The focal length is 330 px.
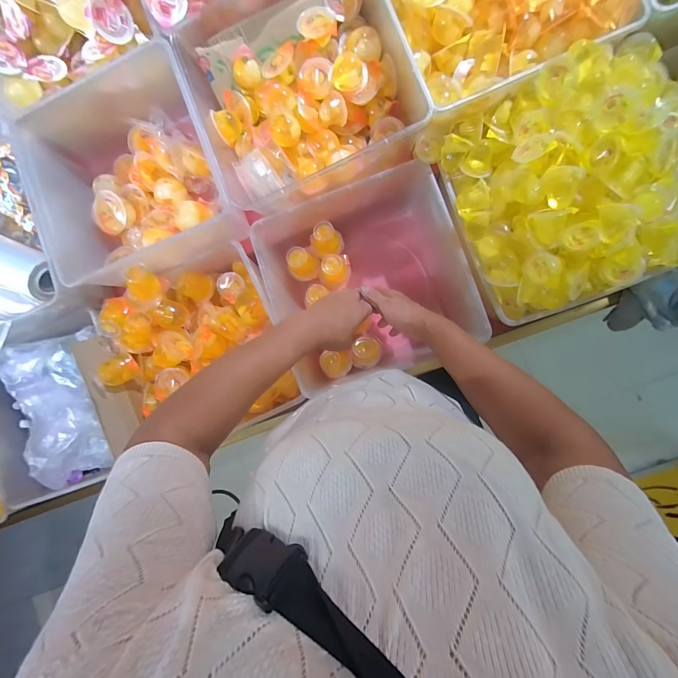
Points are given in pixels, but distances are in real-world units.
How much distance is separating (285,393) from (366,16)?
0.61 m

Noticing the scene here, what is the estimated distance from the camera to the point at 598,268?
1.518 ft

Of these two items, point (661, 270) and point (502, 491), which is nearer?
point (502, 491)

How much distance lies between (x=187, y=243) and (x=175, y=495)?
404mm

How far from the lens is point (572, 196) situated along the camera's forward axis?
41.5 centimetres

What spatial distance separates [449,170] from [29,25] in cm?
73.7

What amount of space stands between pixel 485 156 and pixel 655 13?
0.833 feet

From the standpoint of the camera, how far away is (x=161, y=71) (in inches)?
21.76

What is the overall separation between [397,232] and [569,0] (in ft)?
1.20

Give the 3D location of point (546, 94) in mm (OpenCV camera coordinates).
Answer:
(265, -314, 429)

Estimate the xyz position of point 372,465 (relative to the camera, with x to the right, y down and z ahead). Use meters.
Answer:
(0.025, 0.096, 0.254)

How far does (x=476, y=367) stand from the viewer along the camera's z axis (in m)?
0.41

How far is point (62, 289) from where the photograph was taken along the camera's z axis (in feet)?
1.70

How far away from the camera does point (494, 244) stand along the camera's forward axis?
0.48 metres

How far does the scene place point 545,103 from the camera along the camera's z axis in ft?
1.44

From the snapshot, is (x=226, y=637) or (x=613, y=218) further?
(x=613, y=218)

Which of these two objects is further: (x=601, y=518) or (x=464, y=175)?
(x=464, y=175)

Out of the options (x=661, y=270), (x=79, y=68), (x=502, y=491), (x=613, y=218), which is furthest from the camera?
(x=79, y=68)

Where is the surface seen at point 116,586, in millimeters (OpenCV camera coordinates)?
(-137, 153, 207)

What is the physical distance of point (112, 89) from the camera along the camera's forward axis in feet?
1.83

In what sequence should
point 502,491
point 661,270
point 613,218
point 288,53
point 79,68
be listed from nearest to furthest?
point 502,491
point 613,218
point 661,270
point 288,53
point 79,68

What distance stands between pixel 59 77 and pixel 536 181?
0.78m

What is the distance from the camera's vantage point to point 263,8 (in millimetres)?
513
